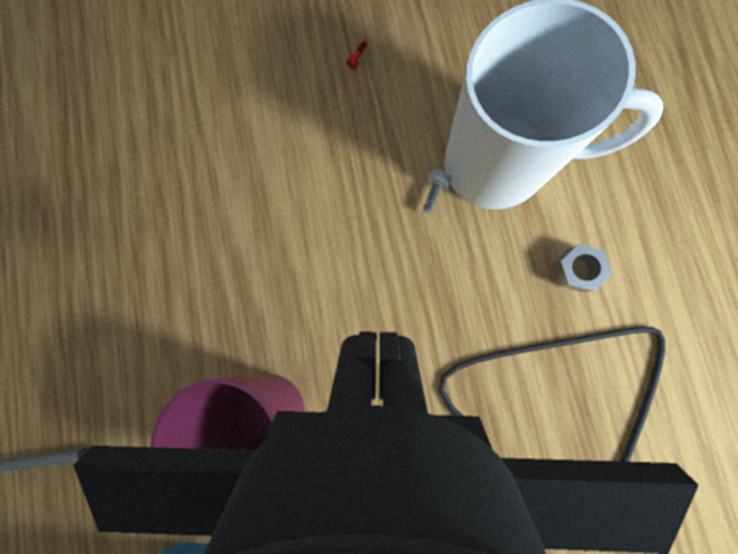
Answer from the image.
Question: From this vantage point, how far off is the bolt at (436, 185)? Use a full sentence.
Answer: The z-distance from the camera to the bolt at (436, 185) is 26.4 centimetres.

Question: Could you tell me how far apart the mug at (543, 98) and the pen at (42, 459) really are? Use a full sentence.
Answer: The segment joining the mug at (543, 98) and the pen at (42, 459) has a length of 52.0 centimetres.

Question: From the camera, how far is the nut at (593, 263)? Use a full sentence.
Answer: Looking through the camera, the nut at (593, 263) is about 24.7 centimetres away.

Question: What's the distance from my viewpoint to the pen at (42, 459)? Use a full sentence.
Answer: The image puts the pen at (42, 459) at a depth of 28.4 centimetres.

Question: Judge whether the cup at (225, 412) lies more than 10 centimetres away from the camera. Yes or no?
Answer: yes

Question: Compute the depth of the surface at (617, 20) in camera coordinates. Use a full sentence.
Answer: Along the camera's viewing axis, the surface at (617, 20) is 27.3 centimetres out.

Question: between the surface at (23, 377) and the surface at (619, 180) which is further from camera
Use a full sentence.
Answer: For the surface at (23, 377) versus the surface at (619, 180), the deeper object is the surface at (23, 377).

